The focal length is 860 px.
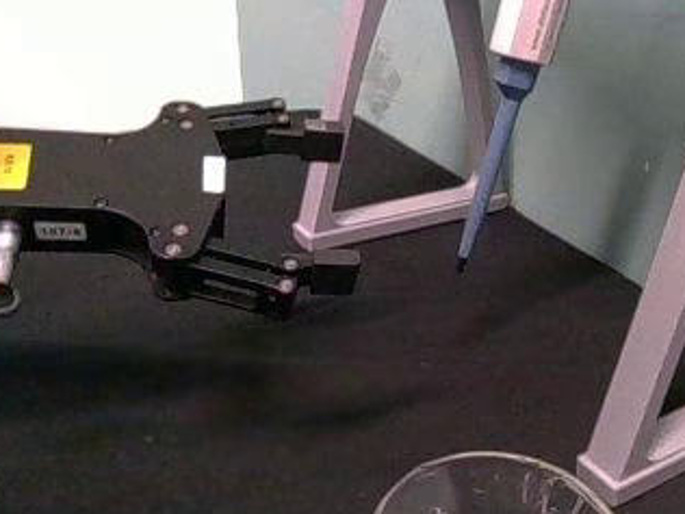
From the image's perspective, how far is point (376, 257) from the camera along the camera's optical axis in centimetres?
56.6

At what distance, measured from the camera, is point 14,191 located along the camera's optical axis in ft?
1.076

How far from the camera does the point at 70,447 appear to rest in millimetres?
394

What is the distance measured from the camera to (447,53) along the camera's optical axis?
68.3cm

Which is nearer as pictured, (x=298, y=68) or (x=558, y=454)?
(x=558, y=454)

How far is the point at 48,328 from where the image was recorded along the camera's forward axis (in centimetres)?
48.5

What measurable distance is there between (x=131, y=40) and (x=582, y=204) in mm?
648

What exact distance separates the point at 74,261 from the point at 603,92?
0.349 meters

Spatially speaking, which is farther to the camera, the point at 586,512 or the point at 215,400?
the point at 215,400

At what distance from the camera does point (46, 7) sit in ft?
3.202

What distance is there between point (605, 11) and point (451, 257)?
182 millimetres

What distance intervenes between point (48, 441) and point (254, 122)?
0.560ft

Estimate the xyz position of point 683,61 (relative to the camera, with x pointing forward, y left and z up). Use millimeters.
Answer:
(468, -193, 111)

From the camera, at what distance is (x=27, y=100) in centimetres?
100.6

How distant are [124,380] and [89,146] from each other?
0.142 m

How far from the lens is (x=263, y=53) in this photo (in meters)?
1.029

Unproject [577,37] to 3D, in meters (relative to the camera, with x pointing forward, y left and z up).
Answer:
(0.543, -0.152, 0.142)

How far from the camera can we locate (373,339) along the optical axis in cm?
47.3

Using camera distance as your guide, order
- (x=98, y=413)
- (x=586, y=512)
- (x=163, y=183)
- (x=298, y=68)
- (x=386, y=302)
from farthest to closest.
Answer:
(x=298, y=68) → (x=386, y=302) → (x=98, y=413) → (x=163, y=183) → (x=586, y=512)

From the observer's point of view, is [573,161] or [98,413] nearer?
[98,413]

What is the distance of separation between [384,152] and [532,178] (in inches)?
6.58

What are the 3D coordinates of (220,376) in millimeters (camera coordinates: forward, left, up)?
(442, 61, -61)

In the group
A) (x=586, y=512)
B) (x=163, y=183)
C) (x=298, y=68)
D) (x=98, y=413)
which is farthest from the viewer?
(x=298, y=68)
